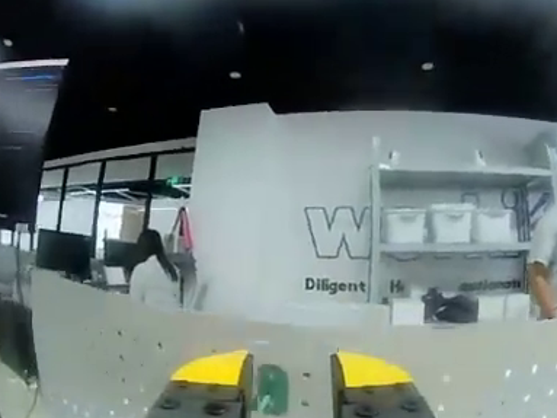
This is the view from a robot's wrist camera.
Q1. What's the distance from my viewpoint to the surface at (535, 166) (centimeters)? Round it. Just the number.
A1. 213

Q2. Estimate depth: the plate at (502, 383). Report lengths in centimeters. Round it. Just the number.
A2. 16

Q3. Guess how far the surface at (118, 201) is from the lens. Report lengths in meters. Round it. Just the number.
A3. 4.19

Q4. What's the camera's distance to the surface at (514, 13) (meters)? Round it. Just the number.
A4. 1.35

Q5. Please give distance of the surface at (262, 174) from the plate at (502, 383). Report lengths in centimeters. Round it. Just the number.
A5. 270

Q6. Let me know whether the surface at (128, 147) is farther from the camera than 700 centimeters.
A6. No

